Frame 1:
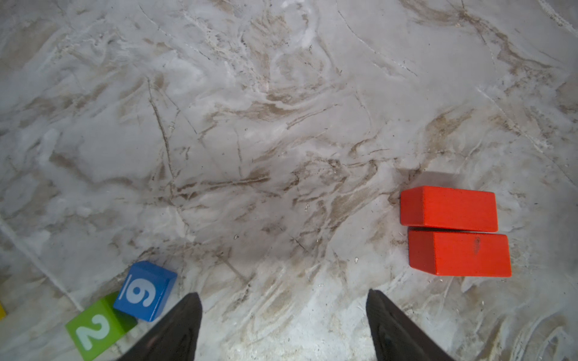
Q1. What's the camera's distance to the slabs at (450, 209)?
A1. 155 millimetres

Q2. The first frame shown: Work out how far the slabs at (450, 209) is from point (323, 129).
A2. 118 millimetres

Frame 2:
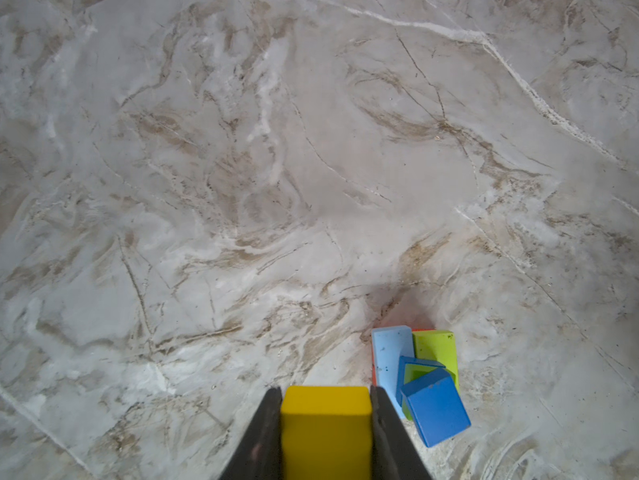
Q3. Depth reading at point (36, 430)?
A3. 239 millimetres

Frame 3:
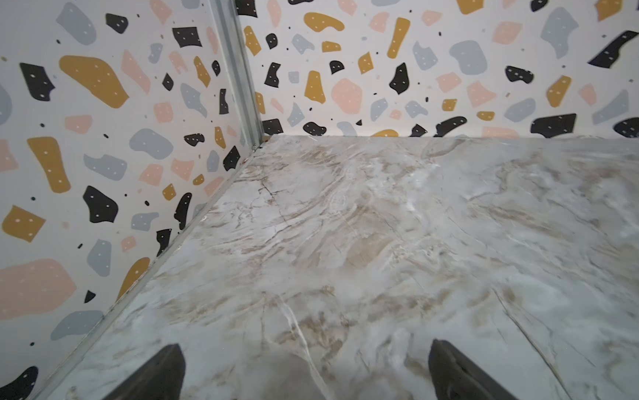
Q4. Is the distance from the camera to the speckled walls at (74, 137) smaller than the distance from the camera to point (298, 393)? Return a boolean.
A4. False

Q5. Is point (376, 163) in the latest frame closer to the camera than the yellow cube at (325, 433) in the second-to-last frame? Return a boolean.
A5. False

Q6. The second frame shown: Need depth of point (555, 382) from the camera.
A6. 236 millimetres

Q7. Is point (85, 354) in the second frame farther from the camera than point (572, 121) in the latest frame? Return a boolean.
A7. False

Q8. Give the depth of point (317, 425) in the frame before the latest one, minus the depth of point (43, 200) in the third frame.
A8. -148 millimetres

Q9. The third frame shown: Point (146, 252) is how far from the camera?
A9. 326 millimetres

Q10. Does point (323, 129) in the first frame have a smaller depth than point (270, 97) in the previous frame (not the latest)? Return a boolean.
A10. True

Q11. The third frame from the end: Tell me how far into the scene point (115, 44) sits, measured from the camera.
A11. 188 millimetres

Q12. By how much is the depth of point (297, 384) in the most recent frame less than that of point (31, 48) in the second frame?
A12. 117 millimetres

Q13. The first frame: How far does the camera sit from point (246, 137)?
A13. 184 millimetres

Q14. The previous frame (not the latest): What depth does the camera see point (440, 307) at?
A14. 247 millimetres

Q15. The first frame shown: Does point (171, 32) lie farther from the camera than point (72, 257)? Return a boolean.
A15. True

